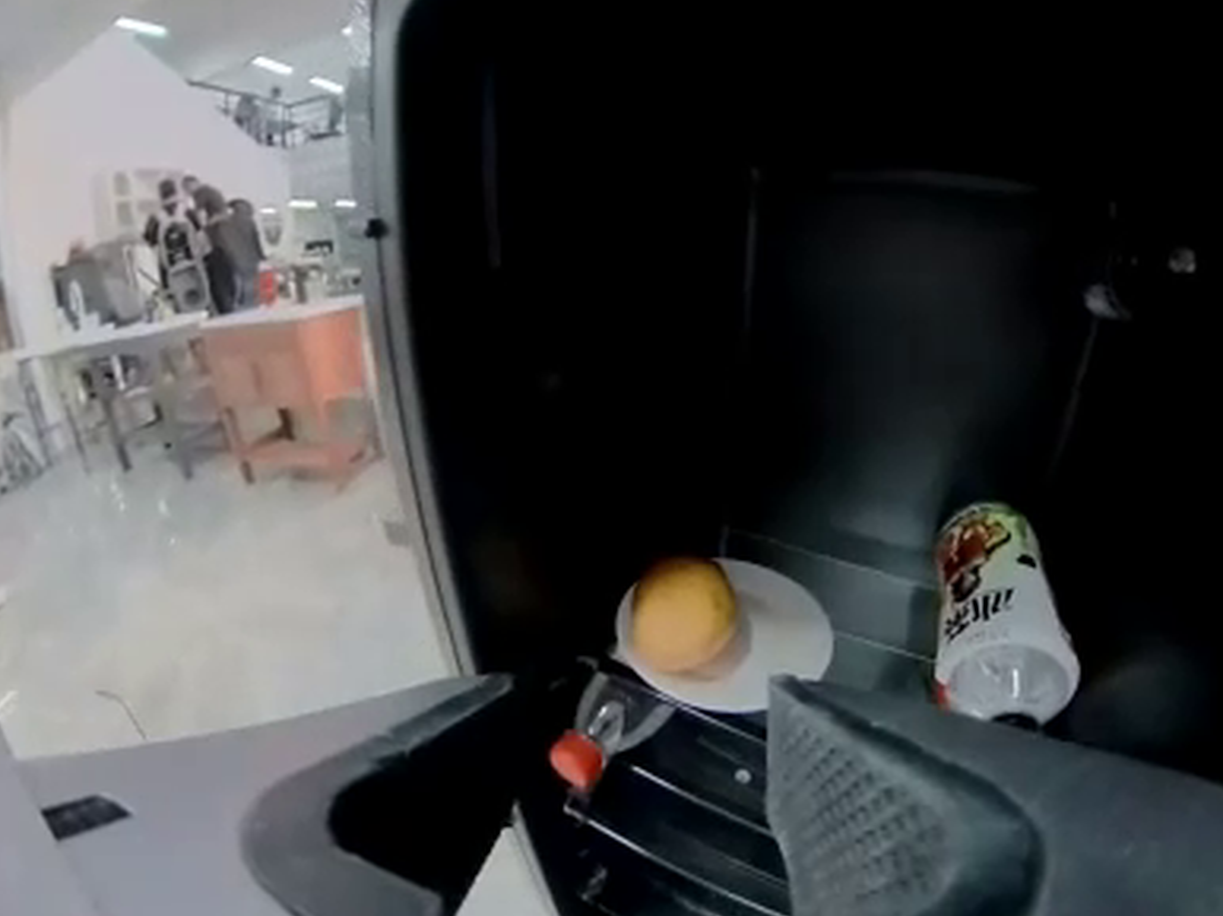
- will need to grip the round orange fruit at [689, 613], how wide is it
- 7.1 cm
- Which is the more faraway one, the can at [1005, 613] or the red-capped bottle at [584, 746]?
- the red-capped bottle
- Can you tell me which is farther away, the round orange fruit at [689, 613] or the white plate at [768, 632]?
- the white plate
